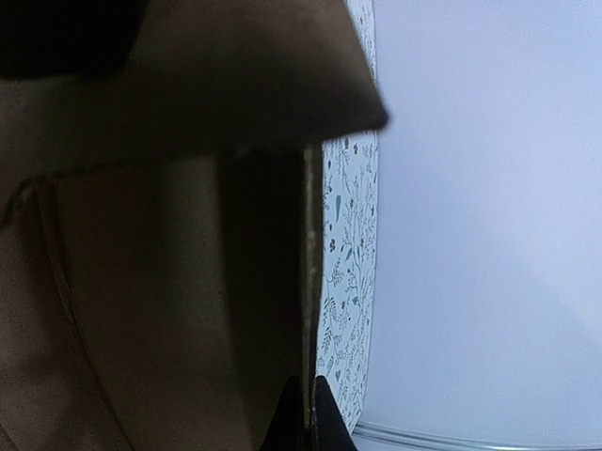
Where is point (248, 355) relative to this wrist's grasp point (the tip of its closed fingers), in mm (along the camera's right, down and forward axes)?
(-27, 11, 52)

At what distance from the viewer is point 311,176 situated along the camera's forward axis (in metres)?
0.097

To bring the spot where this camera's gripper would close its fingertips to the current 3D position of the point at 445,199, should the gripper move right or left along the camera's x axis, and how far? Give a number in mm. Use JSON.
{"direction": "right", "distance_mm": 247}

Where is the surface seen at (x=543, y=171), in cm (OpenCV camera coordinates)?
(40.8, -8.8, 43.3)

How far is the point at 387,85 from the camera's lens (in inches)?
20.44

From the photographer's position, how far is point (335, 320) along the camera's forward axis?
40.2cm

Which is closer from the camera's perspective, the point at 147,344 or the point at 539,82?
the point at 147,344

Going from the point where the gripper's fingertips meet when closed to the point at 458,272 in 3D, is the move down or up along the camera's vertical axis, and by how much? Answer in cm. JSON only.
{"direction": "down", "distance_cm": 3.7}

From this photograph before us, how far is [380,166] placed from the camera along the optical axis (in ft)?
1.830

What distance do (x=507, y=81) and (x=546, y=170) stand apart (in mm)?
165

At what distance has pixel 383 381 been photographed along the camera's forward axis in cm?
64.2

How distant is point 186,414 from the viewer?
0.161 metres

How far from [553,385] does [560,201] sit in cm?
39.3

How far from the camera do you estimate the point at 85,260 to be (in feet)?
0.442

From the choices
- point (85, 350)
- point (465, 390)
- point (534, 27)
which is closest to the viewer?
point (85, 350)

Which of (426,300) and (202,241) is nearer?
(202,241)

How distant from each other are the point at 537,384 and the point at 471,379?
0.507 feet

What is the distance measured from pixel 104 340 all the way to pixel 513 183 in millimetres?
579

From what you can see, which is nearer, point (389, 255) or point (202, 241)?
point (202, 241)

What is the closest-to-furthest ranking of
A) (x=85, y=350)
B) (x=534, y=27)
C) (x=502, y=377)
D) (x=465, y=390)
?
(x=85, y=350) < (x=534, y=27) < (x=502, y=377) < (x=465, y=390)

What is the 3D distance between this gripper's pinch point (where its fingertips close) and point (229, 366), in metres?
0.077

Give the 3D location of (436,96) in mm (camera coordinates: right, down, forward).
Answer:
(230, -218, 488)

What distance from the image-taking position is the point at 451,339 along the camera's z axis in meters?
0.559

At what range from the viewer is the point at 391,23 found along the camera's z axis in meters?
0.486

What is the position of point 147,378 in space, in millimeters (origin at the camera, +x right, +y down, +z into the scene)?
(-89, 89, 155)

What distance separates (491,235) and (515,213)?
5.9cm

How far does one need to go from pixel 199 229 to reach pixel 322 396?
0.338ft
